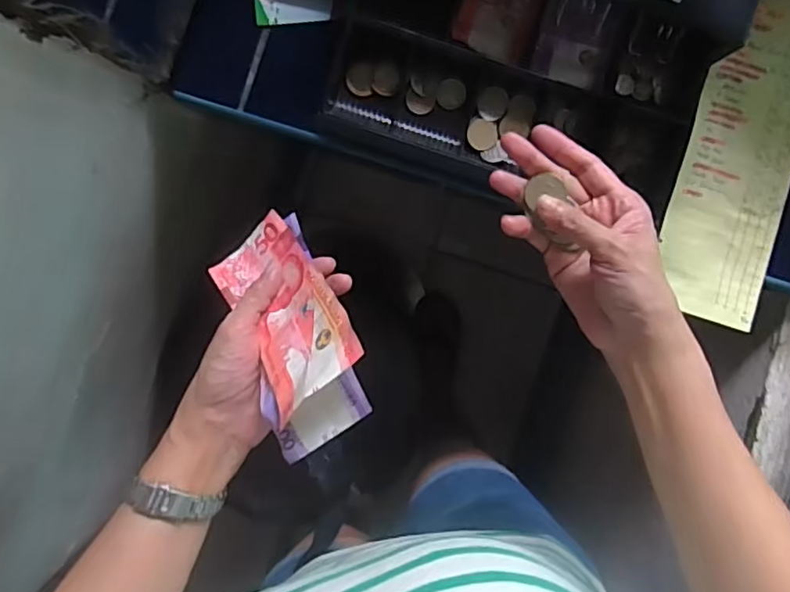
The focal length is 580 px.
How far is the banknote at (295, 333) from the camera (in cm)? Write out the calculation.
Edge pixels: (271, 210), (281, 429)
Actual span ≈ 14.2 cm
Span in the image = √((281 - 271)² + (429 - 210)²) = 219 px
Distance = focal length × actual span / span in the image = 580 × 14.2 / 219 = 37.6 cm
